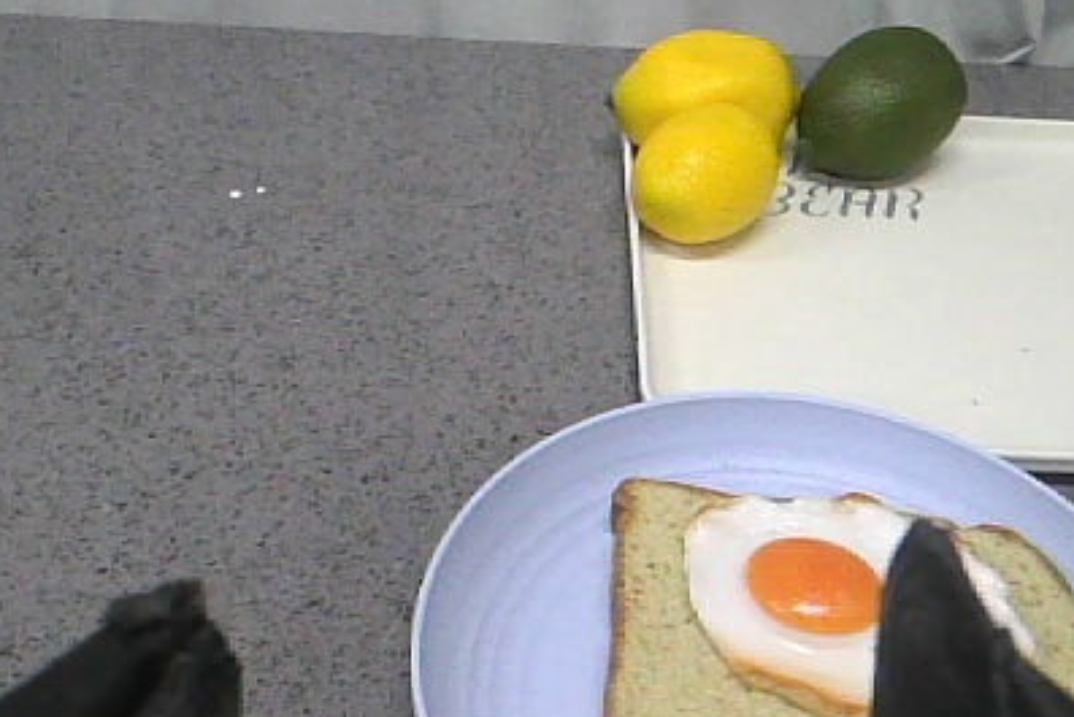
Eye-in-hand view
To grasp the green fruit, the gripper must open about eight centimetres.
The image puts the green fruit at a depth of sixty-one centimetres.
